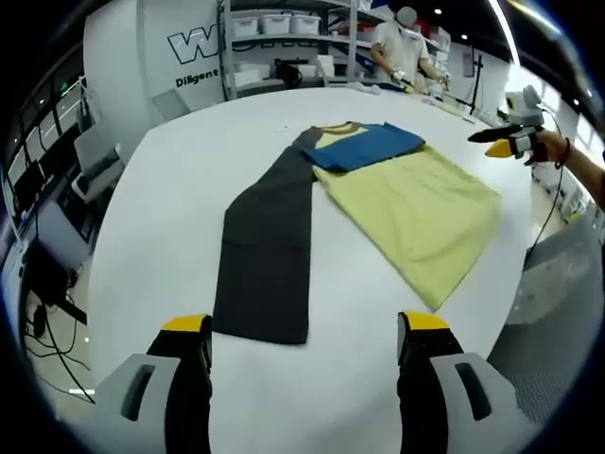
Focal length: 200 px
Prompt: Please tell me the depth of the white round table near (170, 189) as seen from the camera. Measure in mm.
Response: I'd estimate 307 mm.

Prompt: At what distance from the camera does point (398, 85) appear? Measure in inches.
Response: The depth is 44.3 in.

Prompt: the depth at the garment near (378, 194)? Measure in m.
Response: Somewhere near 0.281 m.

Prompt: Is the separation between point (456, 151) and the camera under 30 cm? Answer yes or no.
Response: No.

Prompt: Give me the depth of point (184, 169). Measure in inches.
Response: Around 13.9 in.

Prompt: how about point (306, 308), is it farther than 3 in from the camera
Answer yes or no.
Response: Yes.

